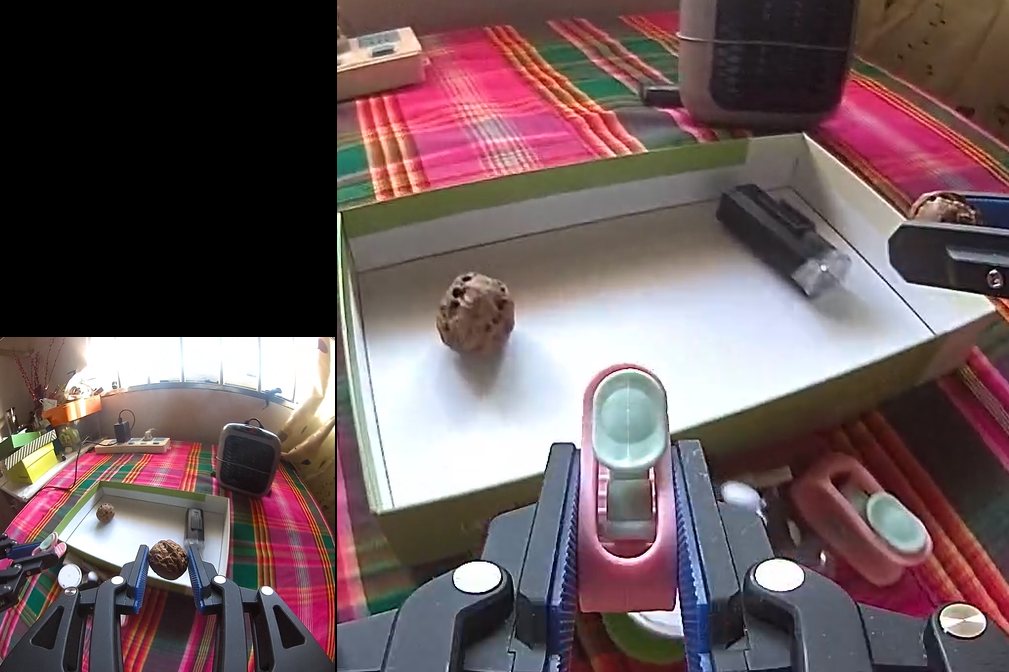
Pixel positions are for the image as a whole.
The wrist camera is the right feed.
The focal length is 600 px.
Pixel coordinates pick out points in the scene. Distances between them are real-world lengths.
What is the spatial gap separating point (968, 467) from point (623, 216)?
7.67 inches

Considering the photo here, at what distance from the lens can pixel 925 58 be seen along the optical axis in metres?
0.729

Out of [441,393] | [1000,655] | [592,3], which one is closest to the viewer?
[1000,655]

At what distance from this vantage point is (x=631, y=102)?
391 millimetres

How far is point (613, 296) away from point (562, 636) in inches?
7.46

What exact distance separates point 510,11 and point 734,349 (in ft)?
1.614

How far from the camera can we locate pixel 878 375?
0.205 metres

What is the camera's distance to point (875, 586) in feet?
0.583

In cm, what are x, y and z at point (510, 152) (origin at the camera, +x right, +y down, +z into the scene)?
(-9.3, -10.5, 32.6)

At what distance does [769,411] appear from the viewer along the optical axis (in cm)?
18.3

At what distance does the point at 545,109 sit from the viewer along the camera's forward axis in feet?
1.227

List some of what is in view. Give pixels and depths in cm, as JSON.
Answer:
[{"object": "pink clip", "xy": [623, 501], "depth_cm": 10.4}, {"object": "green box", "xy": [441, 527], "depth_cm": 14.8}]

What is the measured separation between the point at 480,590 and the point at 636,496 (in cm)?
3.8

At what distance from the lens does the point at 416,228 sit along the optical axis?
0.242 meters

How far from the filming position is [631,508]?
4.08 inches

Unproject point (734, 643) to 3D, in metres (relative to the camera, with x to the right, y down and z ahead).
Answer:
(0.009, 0.041, 0.072)

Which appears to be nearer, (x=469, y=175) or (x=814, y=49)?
(x=469, y=175)
